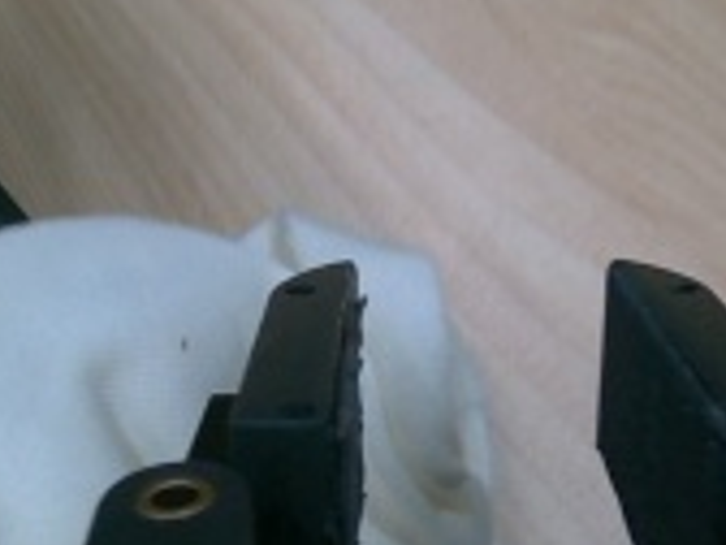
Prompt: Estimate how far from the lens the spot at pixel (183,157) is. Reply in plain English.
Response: From where the picture was taken, the spot at pixel (183,157) is about 17.9 centimeters away.

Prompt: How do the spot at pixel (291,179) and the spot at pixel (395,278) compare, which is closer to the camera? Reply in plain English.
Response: In this photo, of the spot at pixel (291,179) and the spot at pixel (395,278), the one closer to the camera is the spot at pixel (395,278).

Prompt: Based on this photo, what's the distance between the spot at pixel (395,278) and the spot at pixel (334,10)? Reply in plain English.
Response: Taking depth into account, the spot at pixel (395,278) and the spot at pixel (334,10) are 9.8 centimeters apart.

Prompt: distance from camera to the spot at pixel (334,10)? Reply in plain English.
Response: The estimated depth of the spot at pixel (334,10) from the camera is 19.9 centimeters.

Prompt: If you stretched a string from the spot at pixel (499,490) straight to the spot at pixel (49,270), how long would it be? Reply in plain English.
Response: The distance from the spot at pixel (499,490) to the spot at pixel (49,270) is 8.5 centimeters.

